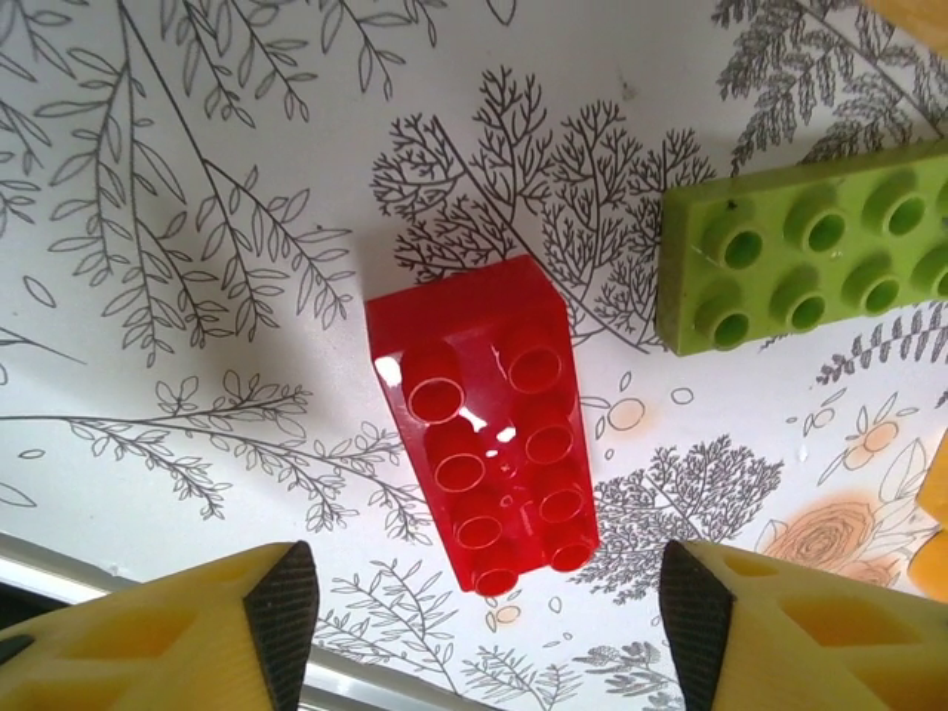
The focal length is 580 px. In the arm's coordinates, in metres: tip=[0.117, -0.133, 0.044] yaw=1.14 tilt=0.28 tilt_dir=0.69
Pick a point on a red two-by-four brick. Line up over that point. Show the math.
Red two-by-four brick: pixel (482, 421)
Going straight down, the gripper lands at: (468, 499)
Offset right in the picture: about 0.003 m
Offset up in the picture: about 0.017 m
Picture right, in the arm's axes = (cos(yaw), sin(yaw)) = (cos(1.14), sin(1.14)) = (0.418, 0.909)
Picture up, in the arm's axes = (-sin(yaw), cos(yaw)) = (-0.909, 0.418)
Move = offset right * picture right + offset up * picture up = 0.003 * (0.418, 0.909) + 0.017 * (-0.909, 0.418) = (-0.014, 0.010) m
Goal = tip + move = (0.117, -0.133) + (-0.014, 0.010) = (0.103, -0.123) m
Distance to move = sqrt((-0.014)^2 + 0.010^2) = 0.017 m
Lined up to begin with (within 0.02 m)? 0.017 < 0.02, so yes
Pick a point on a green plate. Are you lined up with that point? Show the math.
Green plate: pixel (808, 245)
Going straight down, the gripper lands at: (468, 499)
Offset right in the picture: about 0.065 m
Offset up in the picture: about 0.040 m
Picture right, in the arm's axes = (cos(yaw), sin(yaw)) = (cos(1.14), sin(1.14)) = (0.418, 0.909)
Picture up, in the arm's axes = (-sin(yaw), cos(yaw)) = (-0.909, 0.418)
Move = offset right * picture right + offset up * picture up = 0.065 * (0.418, 0.909) + 0.040 * (-0.909, 0.418) = (-0.009, 0.076) m
Goal = tip + move = (0.117, -0.133) + (-0.009, 0.076) = (0.108, -0.057) m
Distance to move = sqrt((-0.009)^2 + 0.076^2) = 0.077 m
Lined up (within 0.02 m)? 0.077 >= 0.02, so no
